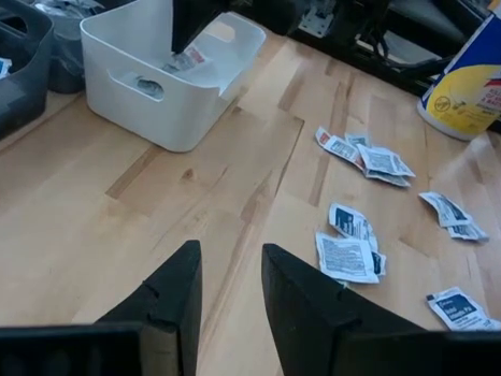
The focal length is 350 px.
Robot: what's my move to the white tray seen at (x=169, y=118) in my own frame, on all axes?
1.8 in left, 0.4 in up, 9.9 in forward
